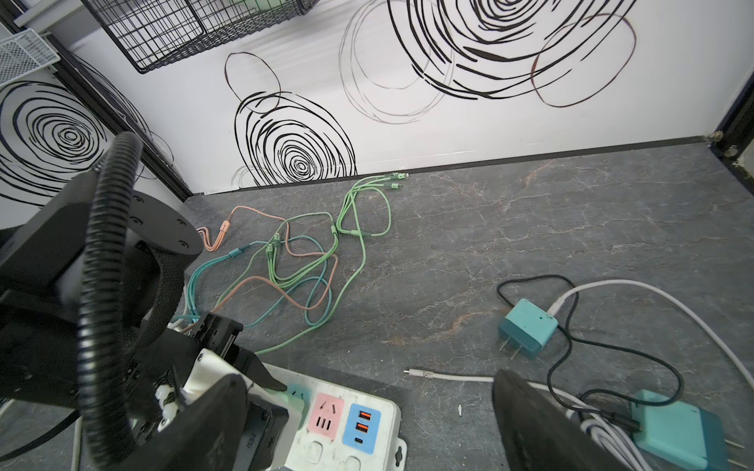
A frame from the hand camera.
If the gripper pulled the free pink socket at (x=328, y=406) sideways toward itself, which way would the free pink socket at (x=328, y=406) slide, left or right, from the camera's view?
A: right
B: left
A
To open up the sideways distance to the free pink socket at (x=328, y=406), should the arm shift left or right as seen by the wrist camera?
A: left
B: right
B
